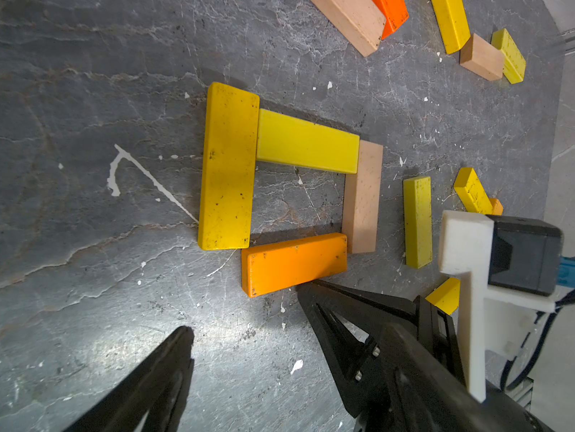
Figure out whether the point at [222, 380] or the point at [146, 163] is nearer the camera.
The closer one is the point at [146, 163].
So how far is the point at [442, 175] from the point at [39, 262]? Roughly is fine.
I get 357mm.
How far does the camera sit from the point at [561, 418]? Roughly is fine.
Estimated at 532mm.
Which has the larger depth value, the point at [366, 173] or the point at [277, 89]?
The point at [366, 173] is further away.
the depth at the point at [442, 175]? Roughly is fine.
289mm, roughly.
